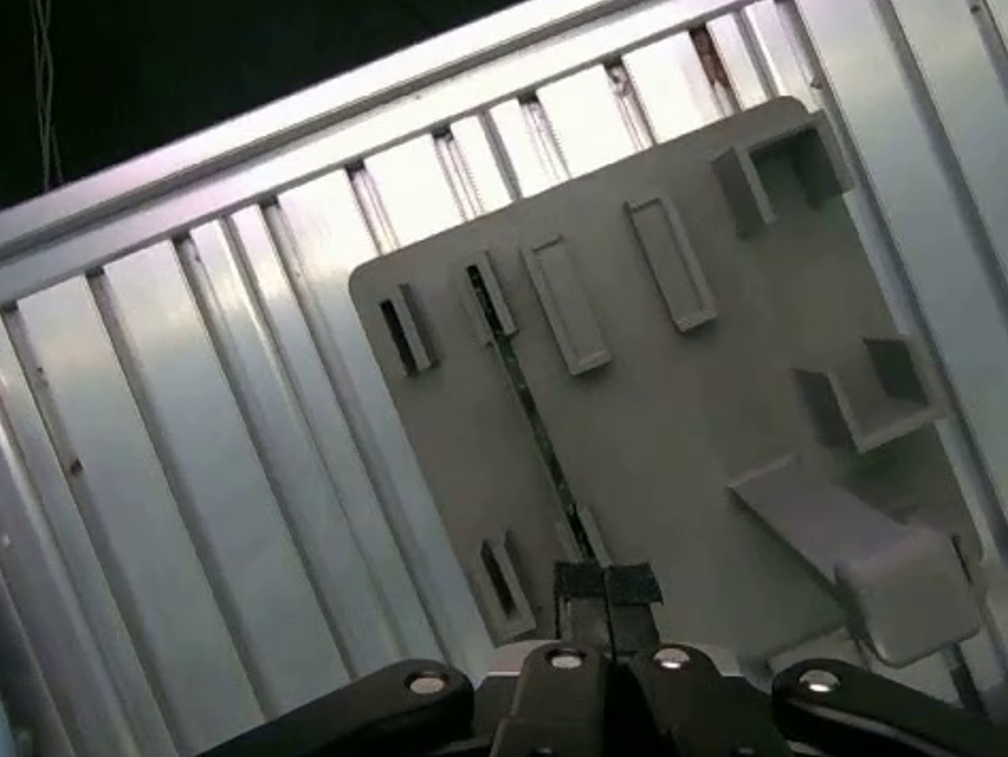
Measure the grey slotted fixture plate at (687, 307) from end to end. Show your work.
Actual span ≈ 21.5 cm
Edge pixels: (578, 178), (769, 652)
Span in the image = √((769 - 578)² + (652 - 178)²) = 511 px
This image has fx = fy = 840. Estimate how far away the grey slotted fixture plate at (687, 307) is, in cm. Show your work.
Distance = focal length × actual span / span in the image = 840 × 21.5 / 511 = 35.3 cm
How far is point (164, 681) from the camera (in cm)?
35.4
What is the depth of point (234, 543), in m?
0.356
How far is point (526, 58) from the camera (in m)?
0.363
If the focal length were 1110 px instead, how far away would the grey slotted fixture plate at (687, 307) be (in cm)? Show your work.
Distance = focal length × actual span / span in the image = 1110 × 21.5 / 511 = 46.7 cm
